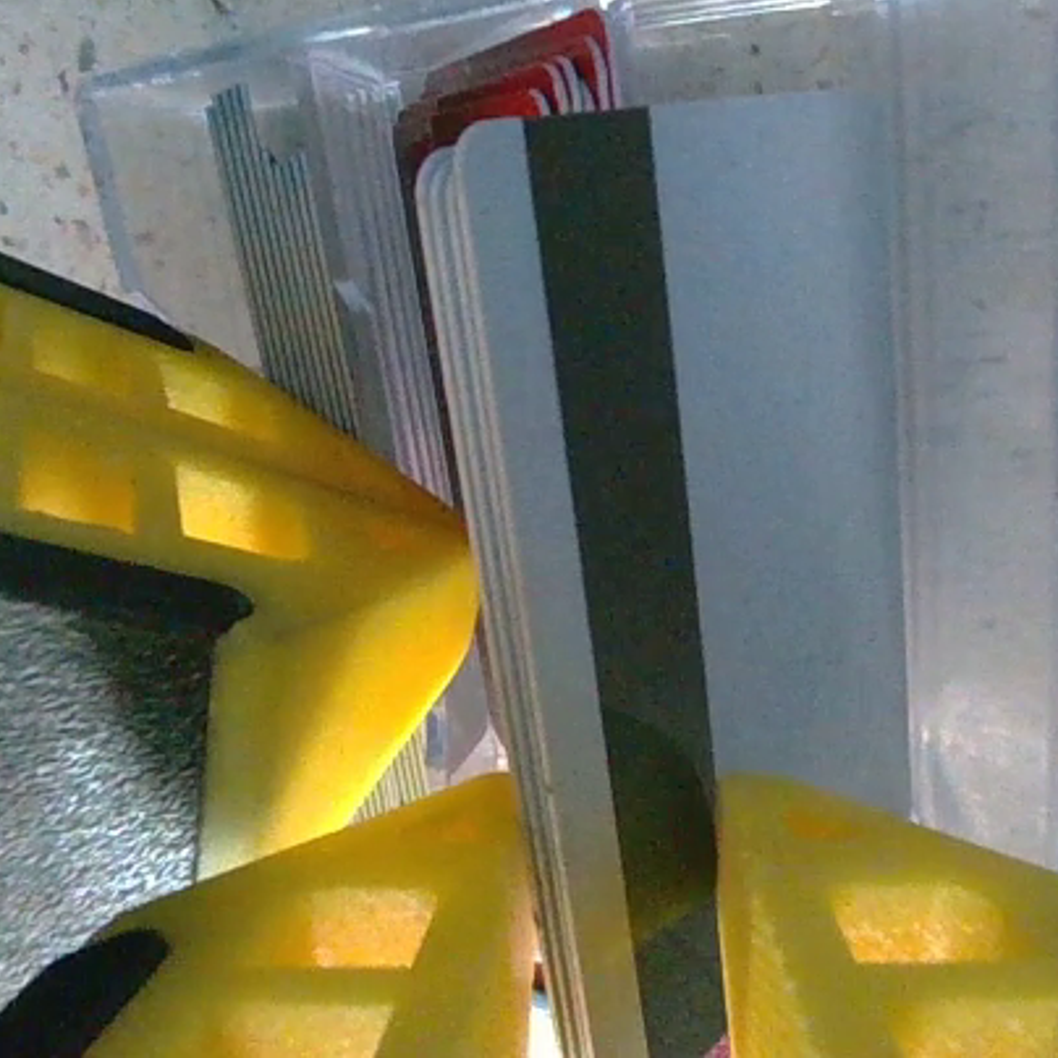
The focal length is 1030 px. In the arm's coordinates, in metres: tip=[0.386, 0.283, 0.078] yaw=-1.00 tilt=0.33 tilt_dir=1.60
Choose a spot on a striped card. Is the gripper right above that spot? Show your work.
Striped card: at (776, 456)
Where the gripper would land: (624, 821)
Offset right in the image ≈ 0.011 m
Offset up in the image ≈ 0.031 m
Image right, in the arm's axes = (cos(yaw), sin(yaw)) = (cos(-1.00), sin(-1.00)) = (0.540, -0.841)
Image up, in the arm's axes = (-sin(yaw), cos(yaw)) = (0.841, 0.540)
Move = offset right * image right + offset up * image up = 0.011 * (0.540, -0.841) + 0.031 * (0.841, 0.540) = (0.032, 0.007) m
Goal = tip + move = (0.386, 0.283) + (0.032, 0.007) = (0.418, 0.290) m
Distance to move = sqrt(0.032^2 + 0.007^2) = 0.033 m
Lined up (within 0.02 m)? 0.033 >= 0.02, so no
